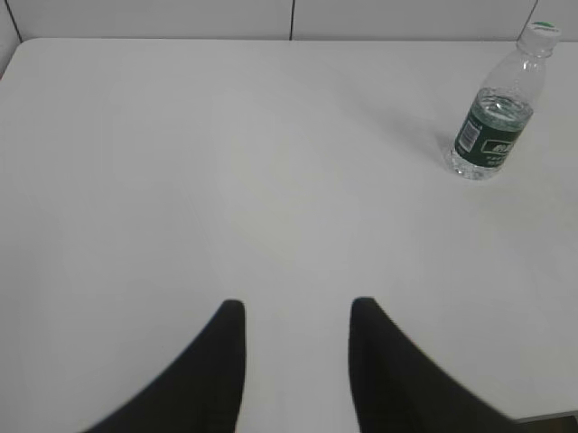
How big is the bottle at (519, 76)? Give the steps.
Physical size ≈ 17.0 cm
Opposite edges: (462, 175), (551, 24)
Size in pixels = √((551 − 462)² + (175 − 24)²) = 175 px
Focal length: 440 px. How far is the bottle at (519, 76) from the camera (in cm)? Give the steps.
Distance = focal length × physical size / size in pixels = 440 × 17.0 / 175 = 42.7 cm
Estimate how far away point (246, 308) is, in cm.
37.5
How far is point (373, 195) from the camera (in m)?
0.473
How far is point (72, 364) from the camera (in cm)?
33.7
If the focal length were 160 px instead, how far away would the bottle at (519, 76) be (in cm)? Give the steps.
Distance = focal length × physical size / size in pixels = 160 × 17.0 / 175 = 15.5 cm
